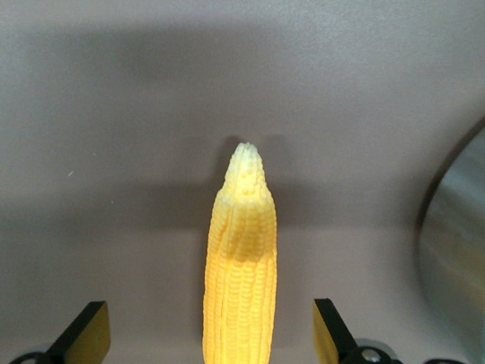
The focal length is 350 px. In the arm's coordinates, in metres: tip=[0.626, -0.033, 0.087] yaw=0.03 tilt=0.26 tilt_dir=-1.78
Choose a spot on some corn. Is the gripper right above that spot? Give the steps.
Corn: at (241, 285)
Going straight down, the gripper lands at: (220, 252)
Offset right in the picture ≈ 0.011 m
Offset up in the picture ≈ -0.022 m
Picture right, in the arm's axes = (cos(yaw), sin(yaw)) = (cos(0.03), sin(0.03)) = (1.000, 0.030)
Picture up, in the arm's axes = (-sin(yaw), cos(yaw)) = (-0.030, 1.000)
Move = offset right · picture right + offset up · picture up = 0.011 · (1.000, 0.030) + (-0.022) · (-0.030, 1.000) = (0.012, -0.022) m
Goal = tip + move = (0.626, -0.033) + (0.012, -0.022) = (0.638, -0.055) m
Distance to move = √(0.012² + (-0.022)²) = 0.025 m
Lined up (within 0.02 m)? 0.025 ≥ 0.02, so no
